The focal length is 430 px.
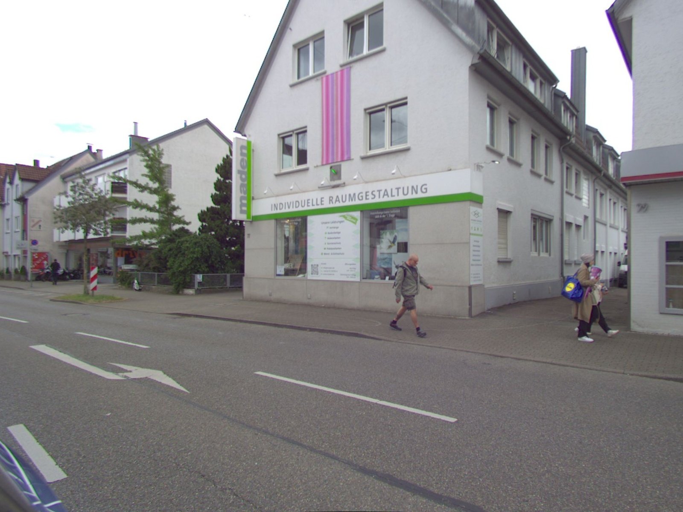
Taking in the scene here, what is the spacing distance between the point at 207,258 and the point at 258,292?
563 centimetres

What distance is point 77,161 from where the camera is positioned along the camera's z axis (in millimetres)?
41361

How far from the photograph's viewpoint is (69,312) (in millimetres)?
15136

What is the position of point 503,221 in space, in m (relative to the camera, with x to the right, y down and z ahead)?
(5.07, -1.04, 13.09)

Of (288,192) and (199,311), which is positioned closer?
(199,311)

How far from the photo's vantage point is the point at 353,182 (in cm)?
1360

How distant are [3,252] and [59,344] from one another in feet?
153

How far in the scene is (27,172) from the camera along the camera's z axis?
41.7m

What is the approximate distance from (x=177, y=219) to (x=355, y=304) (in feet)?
60.9

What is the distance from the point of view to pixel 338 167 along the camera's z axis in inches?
551

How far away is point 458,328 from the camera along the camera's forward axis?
9606 millimetres

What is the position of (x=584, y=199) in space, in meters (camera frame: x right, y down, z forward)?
(11.97, -2.68, 20.60)

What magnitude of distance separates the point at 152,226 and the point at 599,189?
1184 inches

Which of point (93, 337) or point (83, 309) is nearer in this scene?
point (93, 337)

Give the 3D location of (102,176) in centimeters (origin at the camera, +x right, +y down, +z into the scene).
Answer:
(-1922, -623, 3491)

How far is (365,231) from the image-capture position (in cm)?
1349

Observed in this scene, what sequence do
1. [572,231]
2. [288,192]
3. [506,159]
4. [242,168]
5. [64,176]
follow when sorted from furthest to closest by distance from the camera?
[64,176] → [572,231] → [242,168] → [288,192] → [506,159]

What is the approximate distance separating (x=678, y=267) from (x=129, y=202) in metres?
31.6

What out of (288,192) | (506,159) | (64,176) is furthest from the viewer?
(64,176)

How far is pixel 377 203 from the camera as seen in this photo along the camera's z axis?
12810 mm

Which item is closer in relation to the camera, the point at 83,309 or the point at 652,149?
the point at 652,149

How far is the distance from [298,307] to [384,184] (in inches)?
196

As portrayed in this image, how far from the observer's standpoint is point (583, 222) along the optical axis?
2035 cm
